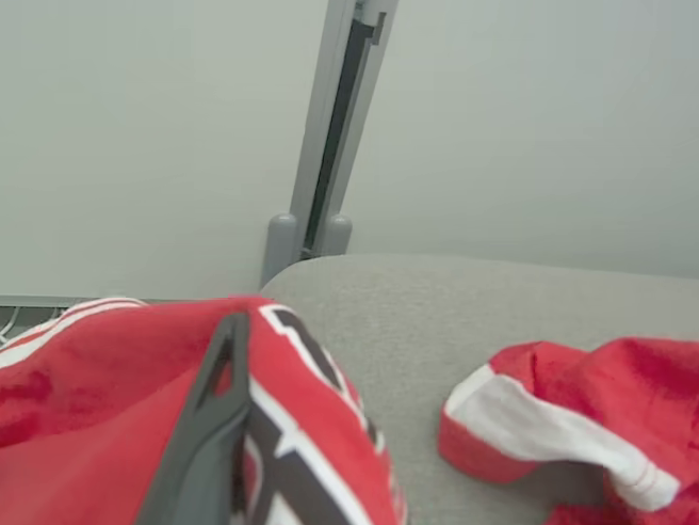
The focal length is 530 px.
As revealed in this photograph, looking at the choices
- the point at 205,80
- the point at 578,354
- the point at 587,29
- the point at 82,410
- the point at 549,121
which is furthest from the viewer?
the point at 549,121

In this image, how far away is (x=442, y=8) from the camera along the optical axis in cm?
60.5

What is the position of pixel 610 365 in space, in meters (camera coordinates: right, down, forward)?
(0.121, 0.049, 0.265)

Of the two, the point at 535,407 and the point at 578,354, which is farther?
the point at 578,354

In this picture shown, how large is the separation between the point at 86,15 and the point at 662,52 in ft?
2.16

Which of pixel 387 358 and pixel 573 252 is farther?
pixel 573 252

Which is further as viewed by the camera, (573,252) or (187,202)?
(573,252)

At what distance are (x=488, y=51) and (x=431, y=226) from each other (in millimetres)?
240

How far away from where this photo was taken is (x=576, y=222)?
2.740 feet

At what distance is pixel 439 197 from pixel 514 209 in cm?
11.7

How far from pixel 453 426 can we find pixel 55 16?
0.54 m

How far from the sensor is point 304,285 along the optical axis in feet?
1.44

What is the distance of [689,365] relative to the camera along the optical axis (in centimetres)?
25.4

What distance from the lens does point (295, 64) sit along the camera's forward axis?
601 millimetres

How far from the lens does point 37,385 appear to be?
5.24 inches

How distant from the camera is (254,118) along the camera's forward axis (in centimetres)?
62.5

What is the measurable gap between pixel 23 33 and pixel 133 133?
149 mm

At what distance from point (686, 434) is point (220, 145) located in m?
0.54

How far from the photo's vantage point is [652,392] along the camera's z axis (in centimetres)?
26.1

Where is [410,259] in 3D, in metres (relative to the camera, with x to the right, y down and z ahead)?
(0.054, -0.002, 0.498)

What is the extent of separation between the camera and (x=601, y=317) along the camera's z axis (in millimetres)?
445

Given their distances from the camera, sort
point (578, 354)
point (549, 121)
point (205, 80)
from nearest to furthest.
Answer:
point (578, 354)
point (205, 80)
point (549, 121)

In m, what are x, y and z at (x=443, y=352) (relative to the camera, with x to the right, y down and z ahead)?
(0.063, 0.062, 0.368)
